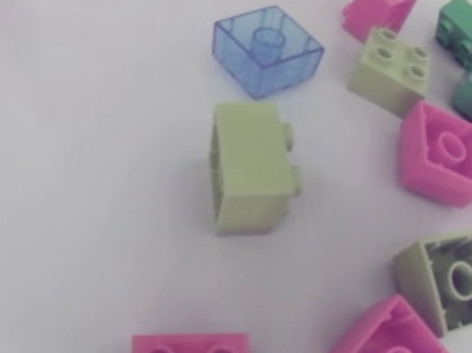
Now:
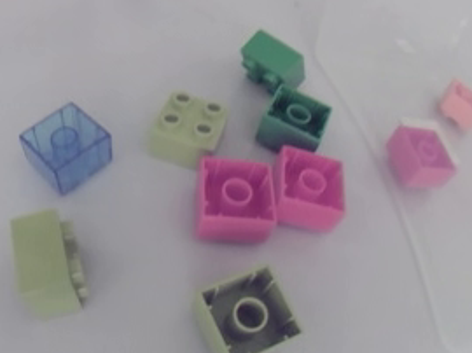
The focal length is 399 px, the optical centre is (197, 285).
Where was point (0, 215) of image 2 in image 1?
[173, 107]
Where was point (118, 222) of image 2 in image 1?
[316, 146]
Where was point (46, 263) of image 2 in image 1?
[264, 163]
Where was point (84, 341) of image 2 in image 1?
[269, 272]
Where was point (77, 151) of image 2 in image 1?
[282, 56]
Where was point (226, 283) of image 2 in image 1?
[444, 241]
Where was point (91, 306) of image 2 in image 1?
[280, 231]
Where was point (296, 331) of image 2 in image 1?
out of view
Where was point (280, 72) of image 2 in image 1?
out of view
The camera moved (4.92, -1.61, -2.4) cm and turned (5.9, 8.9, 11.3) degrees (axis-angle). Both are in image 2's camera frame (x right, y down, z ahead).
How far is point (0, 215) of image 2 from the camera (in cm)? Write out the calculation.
Same point in image 1: (173, 107)
Lens distortion: too large to triangulate
Estimated depth ≈ 17.0 cm
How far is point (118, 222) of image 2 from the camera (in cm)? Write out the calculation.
Same point in image 1: (316, 146)
Lens distortion: too large to triangulate
Estimated depth ≈ 17.6 cm
